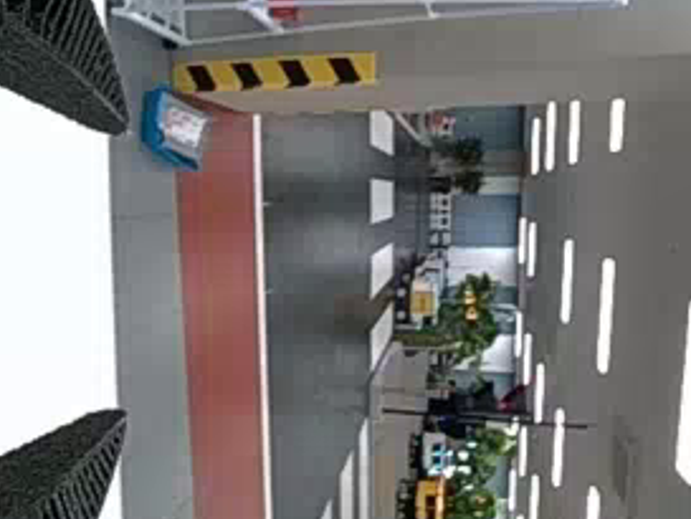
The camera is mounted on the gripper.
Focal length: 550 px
Of the surface at x=140, y=343 and the surface at x=672, y=150, which has the smaller depth? the surface at x=140, y=343
quick q: the surface at x=289, y=348 farther from cam than the surface at x=598, y=401? no
What is the distance between the camera and the surface at x=489, y=396? 6.70 m
From this vantage point, how far off is the surface at x=117, y=34? 1.81 m
The surface at x=588, y=259 — depth? 7.09 m
How far do you reckon the surface at x=489, y=396 is from the surface at x=672, y=150? 3.59 m
how far the surface at x=289, y=348 from the surface at x=588, y=259 4.93 m
